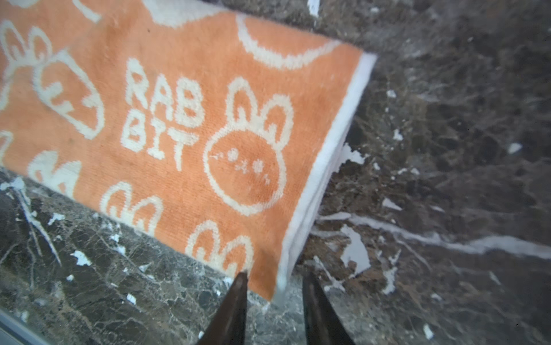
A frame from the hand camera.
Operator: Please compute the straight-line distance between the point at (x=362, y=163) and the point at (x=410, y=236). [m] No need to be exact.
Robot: 0.05 m
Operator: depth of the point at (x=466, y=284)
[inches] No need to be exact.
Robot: 4 in
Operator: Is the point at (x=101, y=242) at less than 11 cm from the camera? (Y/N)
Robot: N
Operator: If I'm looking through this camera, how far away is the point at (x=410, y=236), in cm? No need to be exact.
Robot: 11 cm
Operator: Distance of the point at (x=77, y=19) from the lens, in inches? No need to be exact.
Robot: 4 in
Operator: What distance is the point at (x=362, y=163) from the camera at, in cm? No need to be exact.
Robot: 11 cm
